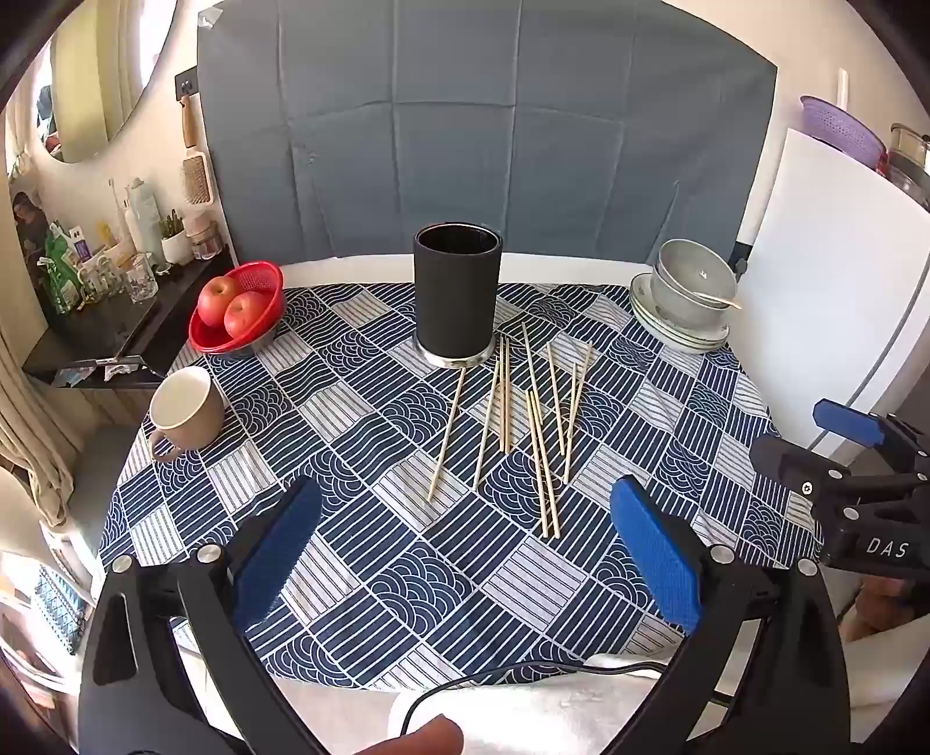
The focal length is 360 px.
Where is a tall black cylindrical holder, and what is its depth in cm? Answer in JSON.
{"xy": [457, 258], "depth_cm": 37.5}
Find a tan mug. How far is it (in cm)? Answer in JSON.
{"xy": [185, 423], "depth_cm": 31.5}
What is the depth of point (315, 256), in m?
0.676
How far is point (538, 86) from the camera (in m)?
0.453
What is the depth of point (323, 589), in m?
0.275
